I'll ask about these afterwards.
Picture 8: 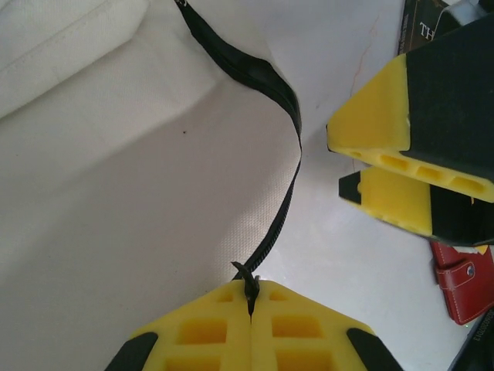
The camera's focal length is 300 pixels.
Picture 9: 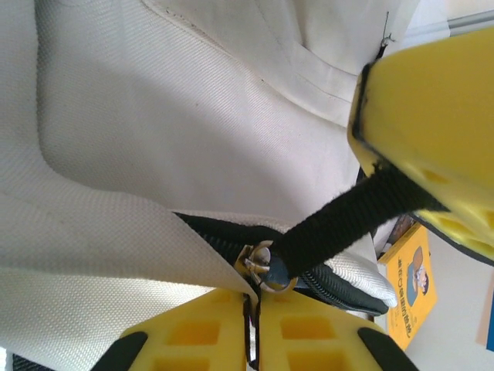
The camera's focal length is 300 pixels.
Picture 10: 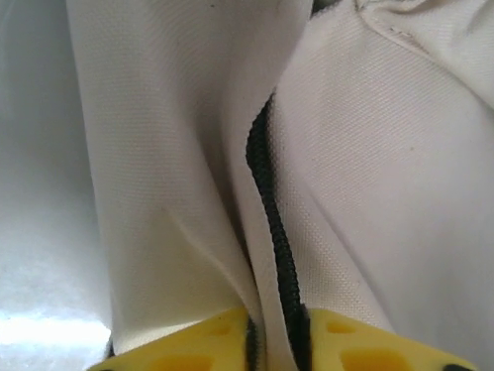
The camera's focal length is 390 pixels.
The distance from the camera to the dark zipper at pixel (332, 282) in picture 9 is 10.7 centimetres.
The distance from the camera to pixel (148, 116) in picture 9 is 12.6 centimetres.
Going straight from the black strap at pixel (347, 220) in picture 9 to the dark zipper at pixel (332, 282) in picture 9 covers 5.2 centimetres.
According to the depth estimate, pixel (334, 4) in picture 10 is 14.1 centimetres from the camera.
